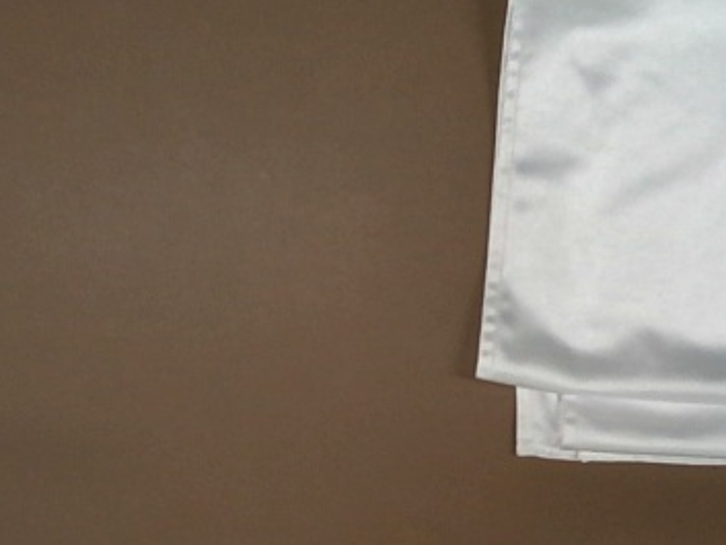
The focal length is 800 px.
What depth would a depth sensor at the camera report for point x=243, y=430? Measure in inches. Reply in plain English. 23.2 in or so.
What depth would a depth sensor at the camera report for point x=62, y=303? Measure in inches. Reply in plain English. 24.1 in or so.
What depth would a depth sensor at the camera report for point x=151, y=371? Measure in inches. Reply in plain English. 23.7 in or so.
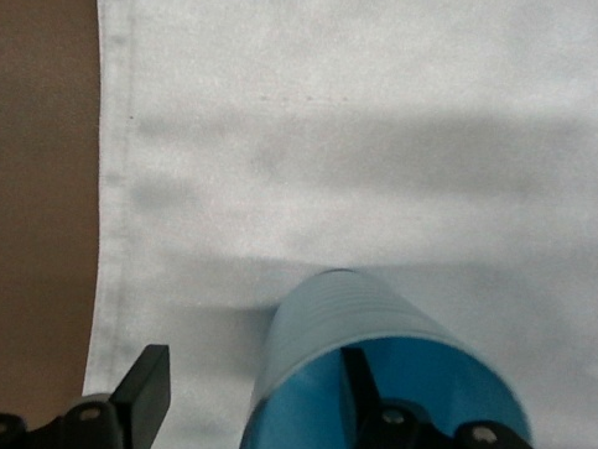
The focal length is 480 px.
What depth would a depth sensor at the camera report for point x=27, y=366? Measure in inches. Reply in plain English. 8.0 in or so.
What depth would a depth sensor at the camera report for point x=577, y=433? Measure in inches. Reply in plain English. 8.5 in or so.
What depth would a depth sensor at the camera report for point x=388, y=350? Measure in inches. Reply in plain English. 7.9 in or so.
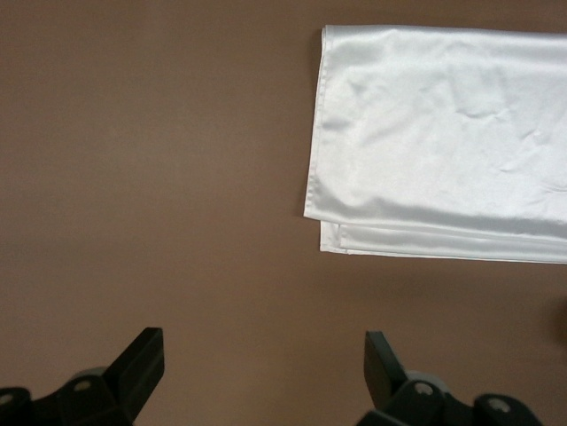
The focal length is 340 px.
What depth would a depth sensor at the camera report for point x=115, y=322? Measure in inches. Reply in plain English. 23.6 in or so.
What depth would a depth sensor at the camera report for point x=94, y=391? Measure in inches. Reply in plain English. 4.0 in or so.
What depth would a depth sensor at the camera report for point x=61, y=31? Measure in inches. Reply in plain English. 22.1 in or so.
